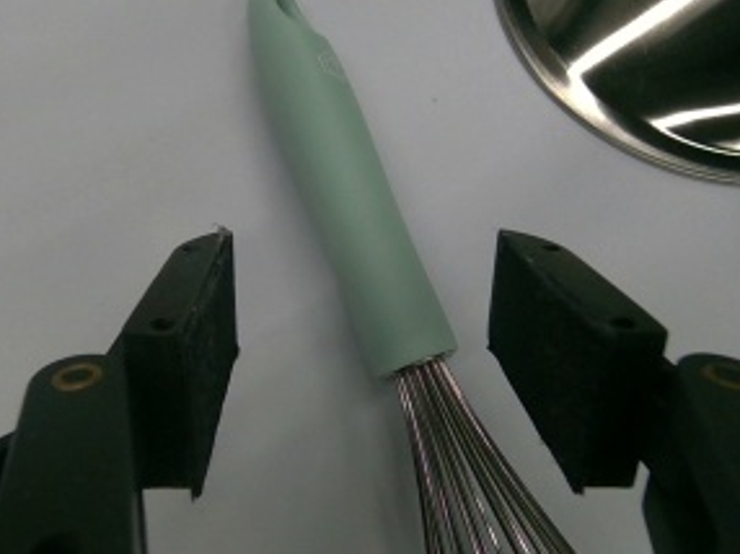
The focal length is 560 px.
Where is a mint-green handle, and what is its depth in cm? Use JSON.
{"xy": [399, 319], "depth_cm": 13.0}
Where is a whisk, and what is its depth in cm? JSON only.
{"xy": [482, 513], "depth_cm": 12.1}
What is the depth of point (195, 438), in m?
0.07
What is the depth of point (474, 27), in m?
0.18
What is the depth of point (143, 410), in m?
0.07
